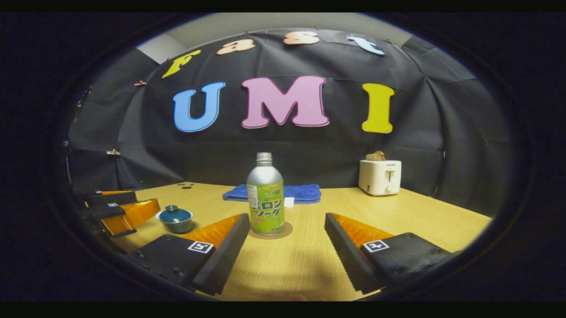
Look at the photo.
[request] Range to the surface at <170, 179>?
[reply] 661 millimeters
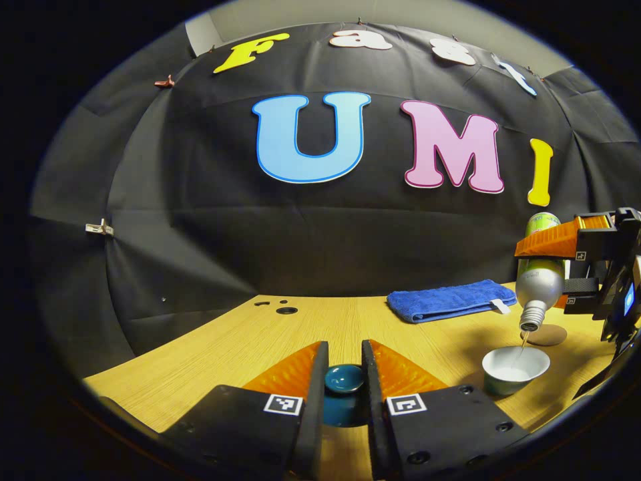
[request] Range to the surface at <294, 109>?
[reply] 492 millimeters
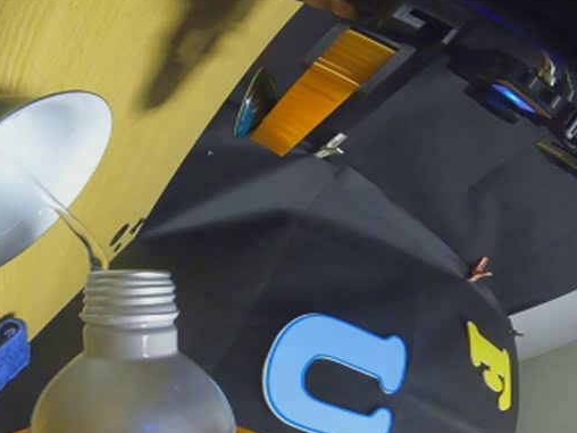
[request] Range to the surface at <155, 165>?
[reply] 510 millimeters
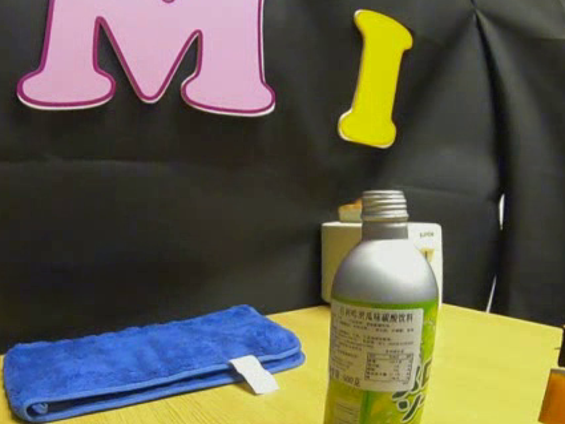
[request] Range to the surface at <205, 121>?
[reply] 568 millimeters
